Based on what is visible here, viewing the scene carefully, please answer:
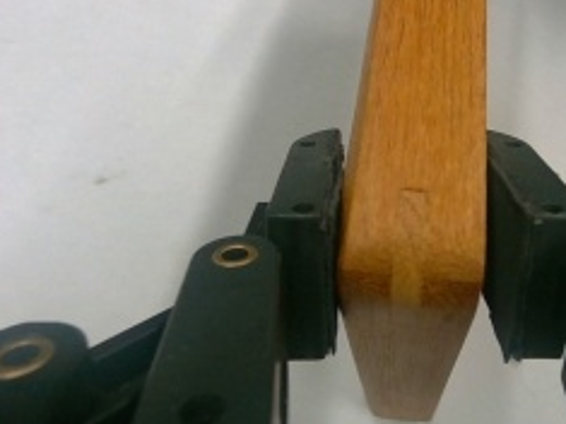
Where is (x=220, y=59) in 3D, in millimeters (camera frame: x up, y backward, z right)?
(68, -238, -27)

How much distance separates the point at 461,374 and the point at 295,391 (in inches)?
2.28

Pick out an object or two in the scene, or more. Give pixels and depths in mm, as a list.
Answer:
- board [427, 90]: 85 mm

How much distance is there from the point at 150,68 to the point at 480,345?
0.175 m

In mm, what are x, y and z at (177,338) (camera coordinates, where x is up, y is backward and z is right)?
(-15, -63, -12)

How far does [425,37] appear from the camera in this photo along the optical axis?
90 millimetres

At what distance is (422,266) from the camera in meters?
0.076

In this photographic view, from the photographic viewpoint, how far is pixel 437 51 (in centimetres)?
8.8

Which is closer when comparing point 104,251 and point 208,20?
point 104,251

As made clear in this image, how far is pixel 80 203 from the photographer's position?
0.661 ft

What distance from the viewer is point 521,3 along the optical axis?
27.1 centimetres

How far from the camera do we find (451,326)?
0.285ft

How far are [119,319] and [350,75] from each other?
14.0 cm

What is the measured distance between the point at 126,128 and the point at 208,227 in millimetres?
55

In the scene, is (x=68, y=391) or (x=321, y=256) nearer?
(x=68, y=391)

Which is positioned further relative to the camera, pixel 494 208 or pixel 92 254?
pixel 92 254

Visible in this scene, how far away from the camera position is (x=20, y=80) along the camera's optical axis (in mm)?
226

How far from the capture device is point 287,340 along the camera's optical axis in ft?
0.284
